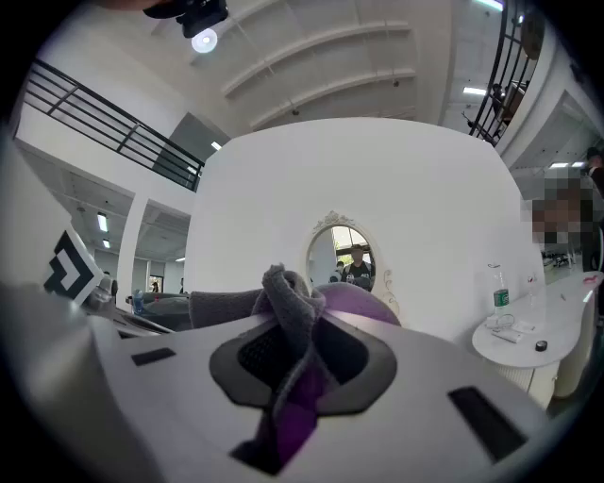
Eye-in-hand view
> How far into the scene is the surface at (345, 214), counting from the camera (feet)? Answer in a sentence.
The distance between the camera and the surface at (345, 214) comes out to 3.1 feet.
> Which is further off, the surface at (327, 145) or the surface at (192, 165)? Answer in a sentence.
Between the surface at (327, 145) and the surface at (192, 165), the more distant from the lens is the surface at (192, 165).
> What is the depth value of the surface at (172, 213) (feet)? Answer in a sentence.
From the lens, the surface at (172, 213) is about 6.3 feet away.
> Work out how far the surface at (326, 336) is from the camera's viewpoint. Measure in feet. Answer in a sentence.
Measured from the camera, the surface at (326, 336) is 0.3 feet away.
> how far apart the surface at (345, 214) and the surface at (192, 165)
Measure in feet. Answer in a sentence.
In the real scene, the surface at (345, 214) and the surface at (192, 165) are separated by 10.6 feet, point to point.
